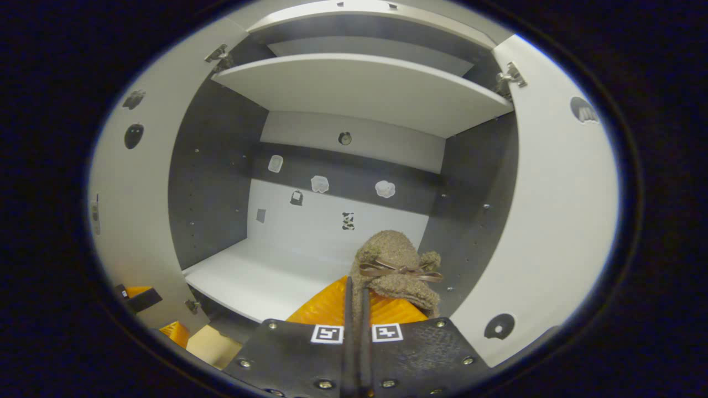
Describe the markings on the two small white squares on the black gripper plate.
Black-and-white square marker patterns
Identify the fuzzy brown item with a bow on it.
It looks like a fuzzy brown shoe or slipper.
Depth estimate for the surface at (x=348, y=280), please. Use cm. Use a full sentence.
Looking through the camera, the surface at (x=348, y=280) is about 12.9 centimeters away.
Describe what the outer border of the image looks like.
Dark, with a rounded fisheye edge
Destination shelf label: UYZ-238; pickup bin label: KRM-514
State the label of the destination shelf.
UYZ-238
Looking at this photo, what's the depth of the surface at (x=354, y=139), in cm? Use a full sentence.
The range from the camera to the surface at (x=354, y=139) is 41.8 centimeters.
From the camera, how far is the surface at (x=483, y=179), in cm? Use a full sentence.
In camera coordinates, the surface at (x=483, y=179) has a depth of 22.0 centimeters.
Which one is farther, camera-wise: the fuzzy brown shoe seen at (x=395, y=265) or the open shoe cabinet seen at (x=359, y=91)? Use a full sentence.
Comparing the fuzzy brown shoe seen at (x=395, y=265) with the open shoe cabinet seen at (x=359, y=91), the object at greater depth is the open shoe cabinet.
